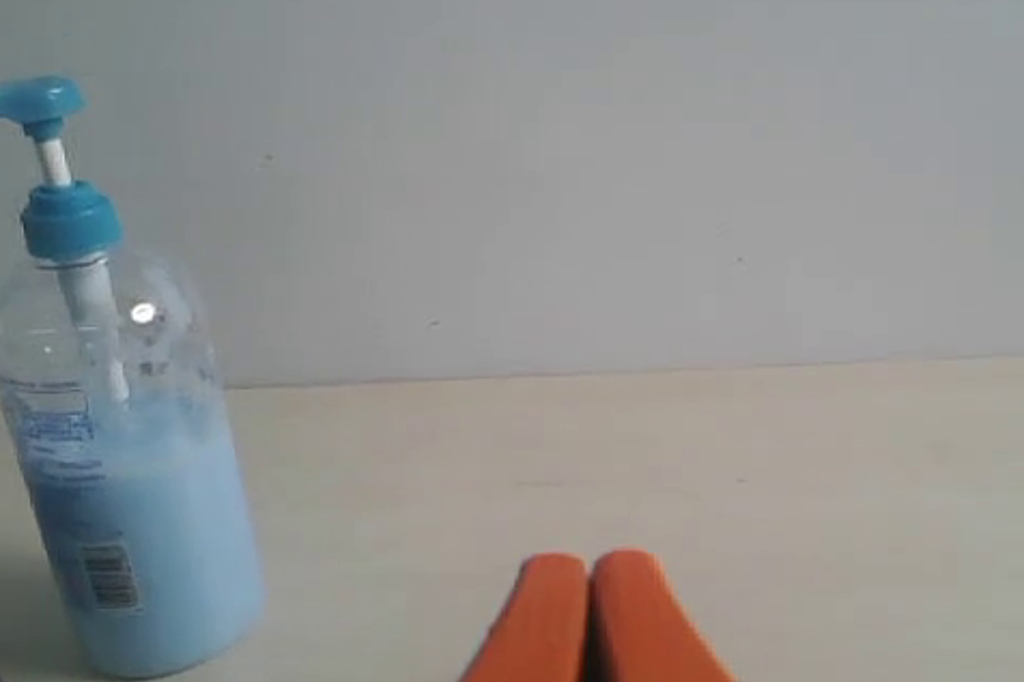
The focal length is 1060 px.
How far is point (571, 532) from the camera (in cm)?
57.3
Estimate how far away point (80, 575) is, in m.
0.469
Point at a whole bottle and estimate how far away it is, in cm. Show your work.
Pixel: (117, 489)
Opposite edges: (16, 82), (194, 665)
Apparent span = √((194 − 16)² + (665 − 82)²) = 610 px
Physical span ≈ 26.5 cm
Distance = focal length × physical span / apparent span = 1060 × 26.5 / 610 = 46.0 cm
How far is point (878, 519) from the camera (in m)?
0.568
